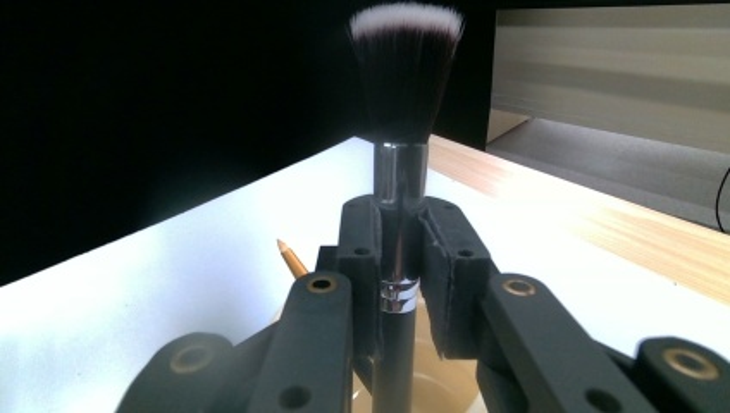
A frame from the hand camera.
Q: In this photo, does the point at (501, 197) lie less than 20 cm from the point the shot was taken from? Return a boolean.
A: False
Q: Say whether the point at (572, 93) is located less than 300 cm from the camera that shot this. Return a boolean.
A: True
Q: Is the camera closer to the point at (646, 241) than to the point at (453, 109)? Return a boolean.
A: True
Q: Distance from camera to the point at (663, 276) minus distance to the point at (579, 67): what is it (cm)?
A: -100.7
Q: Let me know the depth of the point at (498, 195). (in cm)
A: 38.9
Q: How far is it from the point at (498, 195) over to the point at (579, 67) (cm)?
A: 117.1
